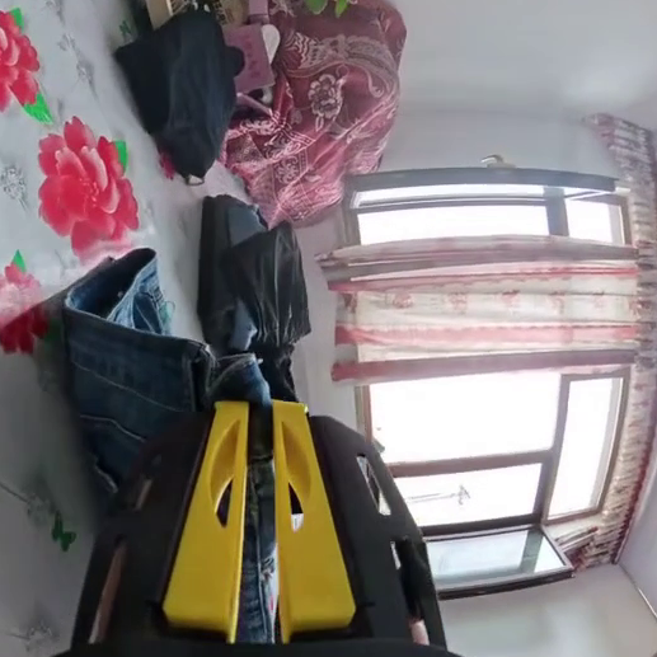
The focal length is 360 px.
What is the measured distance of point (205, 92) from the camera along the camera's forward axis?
57.1 cm

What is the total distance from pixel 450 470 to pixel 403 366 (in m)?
0.966

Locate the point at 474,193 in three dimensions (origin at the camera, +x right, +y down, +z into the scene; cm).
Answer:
(87.5, -81.6, 202.5)

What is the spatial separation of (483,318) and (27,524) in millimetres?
2016

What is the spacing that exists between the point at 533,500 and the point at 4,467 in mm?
3044

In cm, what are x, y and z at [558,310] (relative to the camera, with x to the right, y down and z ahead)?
(136.4, -15.8, 193.2)

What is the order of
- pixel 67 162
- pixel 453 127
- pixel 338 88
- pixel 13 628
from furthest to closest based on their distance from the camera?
pixel 453 127 > pixel 338 88 > pixel 67 162 > pixel 13 628

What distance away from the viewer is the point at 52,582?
0.574ft

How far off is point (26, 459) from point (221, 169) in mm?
943

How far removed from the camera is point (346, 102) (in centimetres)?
97.6

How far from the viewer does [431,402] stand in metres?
2.188

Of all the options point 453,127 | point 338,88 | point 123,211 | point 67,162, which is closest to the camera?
point 67,162

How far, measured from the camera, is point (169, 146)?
0.537m

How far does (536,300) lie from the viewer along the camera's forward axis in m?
1.902

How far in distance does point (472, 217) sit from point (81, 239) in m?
2.178

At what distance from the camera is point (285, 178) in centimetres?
118.5

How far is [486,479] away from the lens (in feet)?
7.497

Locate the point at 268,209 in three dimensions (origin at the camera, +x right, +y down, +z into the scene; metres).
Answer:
(-0.217, -0.467, 1.353)

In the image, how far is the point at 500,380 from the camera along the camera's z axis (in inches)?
85.30

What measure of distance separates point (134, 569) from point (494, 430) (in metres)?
2.540

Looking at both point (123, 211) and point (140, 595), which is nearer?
point (140, 595)

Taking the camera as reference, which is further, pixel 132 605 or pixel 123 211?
pixel 123 211
